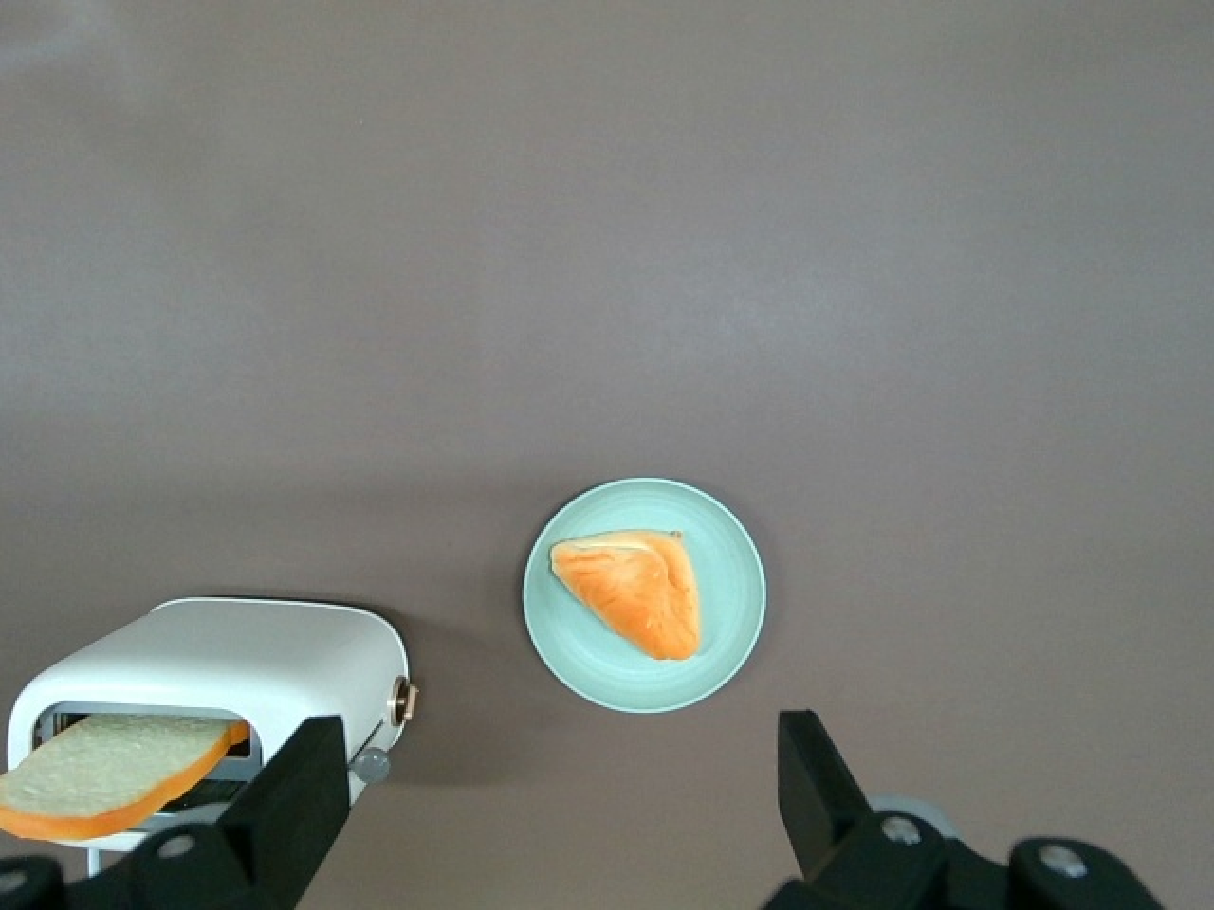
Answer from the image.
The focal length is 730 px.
Q: If a marble started at the toaster and rolled straight toward the left edge of the photo, would it cross the photo's centre line?
A: no
Q: If the photo were mistakenly rotated 180 degrees and then flipped top-to-bottom, which side of centre would the toaster be on, left or right?
A: right
